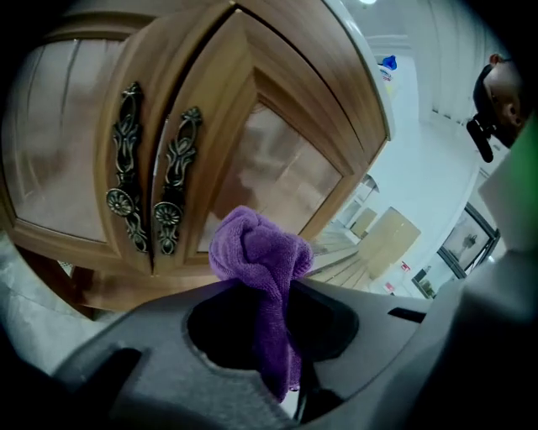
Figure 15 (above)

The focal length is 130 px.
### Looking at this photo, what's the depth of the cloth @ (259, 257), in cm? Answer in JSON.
{"answer_cm": 7.9}

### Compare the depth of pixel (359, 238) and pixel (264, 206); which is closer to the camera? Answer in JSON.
{"answer": "pixel (264, 206)"}

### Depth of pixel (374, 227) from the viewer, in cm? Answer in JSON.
{"answer_cm": 160.1}

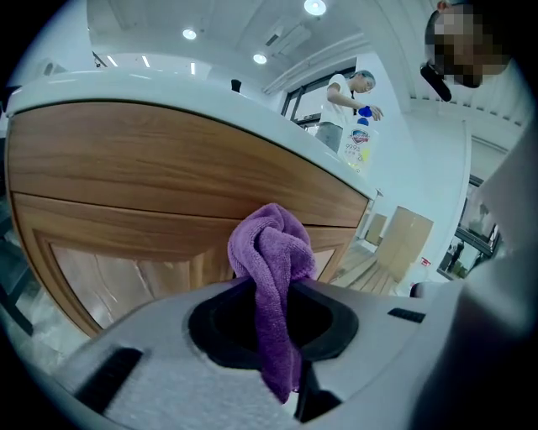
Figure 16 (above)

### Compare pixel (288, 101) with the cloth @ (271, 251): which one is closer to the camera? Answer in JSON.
{"answer": "cloth @ (271, 251)"}

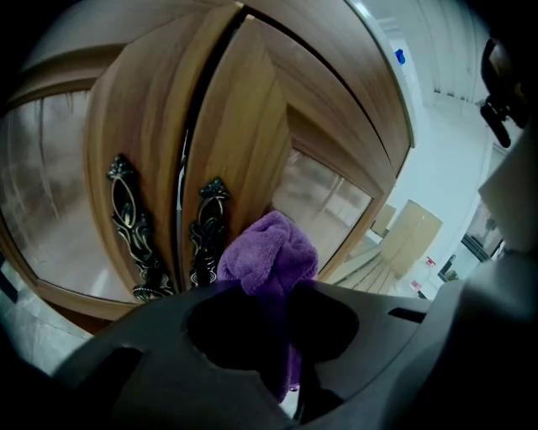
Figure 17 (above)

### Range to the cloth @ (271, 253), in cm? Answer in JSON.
{"answer_cm": 7.7}

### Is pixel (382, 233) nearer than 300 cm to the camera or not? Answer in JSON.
{"answer": true}

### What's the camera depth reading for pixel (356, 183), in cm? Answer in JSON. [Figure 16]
{"answer_cm": 18.0}

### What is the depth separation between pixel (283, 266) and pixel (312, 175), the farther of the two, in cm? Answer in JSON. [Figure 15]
{"answer_cm": 7.8}

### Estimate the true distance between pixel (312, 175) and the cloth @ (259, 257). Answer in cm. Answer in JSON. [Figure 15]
{"answer_cm": 12.3}

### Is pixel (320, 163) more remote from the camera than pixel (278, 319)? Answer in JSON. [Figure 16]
{"answer": true}

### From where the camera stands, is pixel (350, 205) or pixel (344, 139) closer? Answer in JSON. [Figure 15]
{"answer": "pixel (344, 139)"}

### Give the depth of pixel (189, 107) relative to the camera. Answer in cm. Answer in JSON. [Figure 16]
{"answer_cm": 6.1}

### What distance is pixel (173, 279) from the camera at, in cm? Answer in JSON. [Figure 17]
{"answer_cm": 7.3}

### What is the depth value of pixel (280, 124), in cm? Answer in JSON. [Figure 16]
{"answer_cm": 9.4}

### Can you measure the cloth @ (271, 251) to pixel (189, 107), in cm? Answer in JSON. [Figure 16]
{"answer_cm": 11.5}

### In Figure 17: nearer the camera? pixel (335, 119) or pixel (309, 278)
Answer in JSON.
{"answer": "pixel (335, 119)"}

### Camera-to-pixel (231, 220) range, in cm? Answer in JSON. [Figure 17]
{"answer_cm": 7.1}

